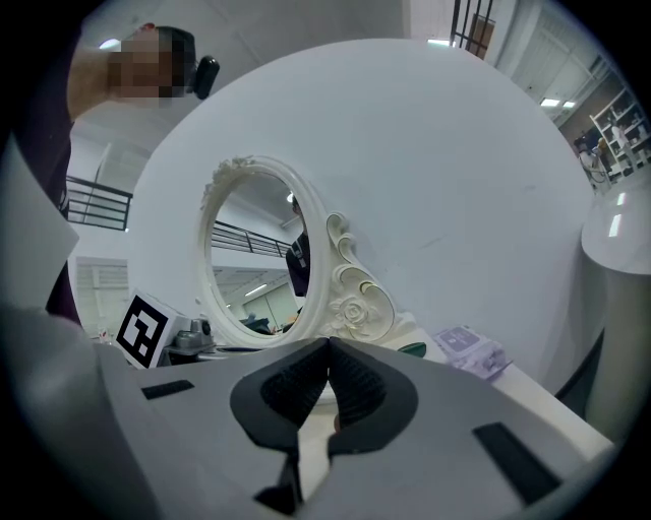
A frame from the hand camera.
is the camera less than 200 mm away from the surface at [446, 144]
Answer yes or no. no
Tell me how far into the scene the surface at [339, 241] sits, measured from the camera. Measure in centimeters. I'd estimate 34.7 cm.
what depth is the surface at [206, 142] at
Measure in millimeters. The camera is 560 mm from the surface at [206, 142].
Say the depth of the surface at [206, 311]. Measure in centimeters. Approximately 46.5 cm.
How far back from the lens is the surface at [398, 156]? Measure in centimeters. I'd estimate 36.2 cm.
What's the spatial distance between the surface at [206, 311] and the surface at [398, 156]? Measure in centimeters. 80.6 cm or so.
